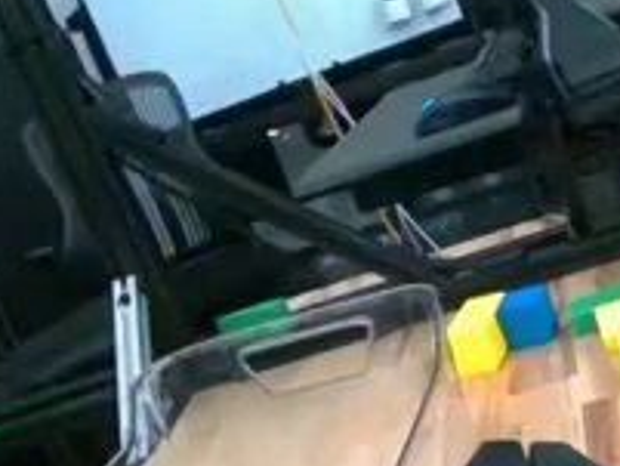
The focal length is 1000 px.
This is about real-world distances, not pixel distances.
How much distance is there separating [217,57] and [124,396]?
2345 millimetres

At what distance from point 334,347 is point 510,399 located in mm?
247

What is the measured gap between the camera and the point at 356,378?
723 millimetres

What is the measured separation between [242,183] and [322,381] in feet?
0.537

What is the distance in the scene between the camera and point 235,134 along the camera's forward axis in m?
3.088

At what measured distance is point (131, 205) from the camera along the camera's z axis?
797mm

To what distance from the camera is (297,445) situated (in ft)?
2.117

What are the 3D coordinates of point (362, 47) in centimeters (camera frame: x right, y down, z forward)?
(16.5, -53.6, 299.2)

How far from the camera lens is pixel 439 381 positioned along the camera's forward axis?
0.651 meters

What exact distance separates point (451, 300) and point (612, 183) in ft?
0.500

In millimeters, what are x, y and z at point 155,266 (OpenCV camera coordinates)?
(-117, 28, 811)

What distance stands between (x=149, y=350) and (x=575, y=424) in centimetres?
39.2

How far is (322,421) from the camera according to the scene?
26.34 inches

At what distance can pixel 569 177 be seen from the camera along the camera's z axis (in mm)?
722

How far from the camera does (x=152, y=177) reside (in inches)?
31.89

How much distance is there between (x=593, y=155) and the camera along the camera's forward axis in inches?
28.45

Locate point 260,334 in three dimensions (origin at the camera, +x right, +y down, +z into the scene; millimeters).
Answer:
(-37, 84, 824)
